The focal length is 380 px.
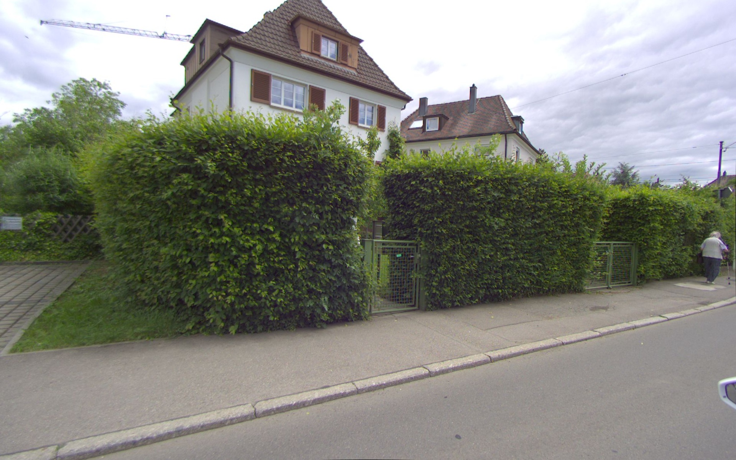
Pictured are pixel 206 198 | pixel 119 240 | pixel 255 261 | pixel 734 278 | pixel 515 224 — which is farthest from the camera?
pixel 734 278

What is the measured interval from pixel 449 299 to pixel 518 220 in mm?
2077

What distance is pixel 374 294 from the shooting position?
662 cm

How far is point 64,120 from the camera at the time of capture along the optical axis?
30378mm

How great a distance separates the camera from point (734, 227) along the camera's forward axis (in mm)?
17778

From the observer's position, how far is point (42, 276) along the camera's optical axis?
300 inches

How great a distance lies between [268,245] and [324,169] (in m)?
1.24

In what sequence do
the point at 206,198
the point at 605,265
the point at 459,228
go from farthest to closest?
the point at 605,265 > the point at 459,228 > the point at 206,198

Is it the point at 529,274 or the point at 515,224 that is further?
the point at 529,274

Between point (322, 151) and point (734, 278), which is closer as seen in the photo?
point (322, 151)

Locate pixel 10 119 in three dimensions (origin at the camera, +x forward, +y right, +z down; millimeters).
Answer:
(33386, -31842, -9672)

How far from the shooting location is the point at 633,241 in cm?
1050

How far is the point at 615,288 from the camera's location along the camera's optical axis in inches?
374

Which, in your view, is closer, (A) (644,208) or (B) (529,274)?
(B) (529,274)

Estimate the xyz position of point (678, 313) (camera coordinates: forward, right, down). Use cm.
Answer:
(727, 592, 150)

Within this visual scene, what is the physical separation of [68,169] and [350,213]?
9.63 metres

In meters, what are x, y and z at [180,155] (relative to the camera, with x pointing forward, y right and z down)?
(4.64, -2.34, -0.92)

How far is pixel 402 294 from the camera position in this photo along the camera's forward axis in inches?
277

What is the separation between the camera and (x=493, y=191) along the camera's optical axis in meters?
6.58

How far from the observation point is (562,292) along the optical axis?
8.43 metres

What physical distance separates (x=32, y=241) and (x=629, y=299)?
14373 mm

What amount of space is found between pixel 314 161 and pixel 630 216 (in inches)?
384

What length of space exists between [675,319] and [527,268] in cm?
257
